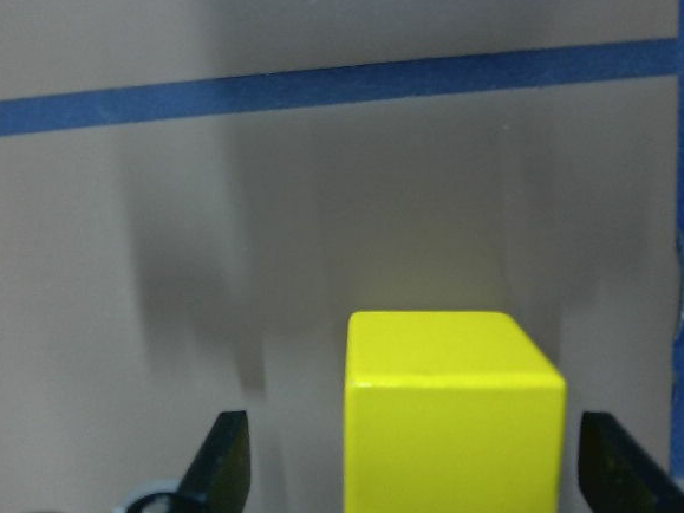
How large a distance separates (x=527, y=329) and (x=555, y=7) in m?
0.09

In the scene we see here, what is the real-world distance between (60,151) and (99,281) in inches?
1.56

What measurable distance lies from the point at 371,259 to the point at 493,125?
0.171ft

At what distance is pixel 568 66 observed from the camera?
0.497 feet

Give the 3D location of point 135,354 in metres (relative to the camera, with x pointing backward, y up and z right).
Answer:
(-0.172, -0.030, -0.064)

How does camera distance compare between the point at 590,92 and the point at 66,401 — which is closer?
the point at 590,92

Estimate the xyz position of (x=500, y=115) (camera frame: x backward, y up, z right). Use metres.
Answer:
(-0.155, 0.040, 0.045)

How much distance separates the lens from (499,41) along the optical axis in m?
0.15

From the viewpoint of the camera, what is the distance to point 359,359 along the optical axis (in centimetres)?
12.9

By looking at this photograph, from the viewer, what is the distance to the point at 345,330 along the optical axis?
16.9 cm

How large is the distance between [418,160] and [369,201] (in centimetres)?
1.9

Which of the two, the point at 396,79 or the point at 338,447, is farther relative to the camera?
the point at 338,447

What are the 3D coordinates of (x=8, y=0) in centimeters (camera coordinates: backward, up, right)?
(-15.3, 7.1, -9.2)

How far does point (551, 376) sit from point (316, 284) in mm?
74

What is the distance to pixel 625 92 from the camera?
0.500 ft

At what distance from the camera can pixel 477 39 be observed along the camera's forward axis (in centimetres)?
15.1

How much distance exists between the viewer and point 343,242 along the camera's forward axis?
16.4cm

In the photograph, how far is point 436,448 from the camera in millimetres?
121

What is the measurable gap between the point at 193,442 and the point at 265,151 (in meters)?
0.10

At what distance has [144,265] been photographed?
0.547ft
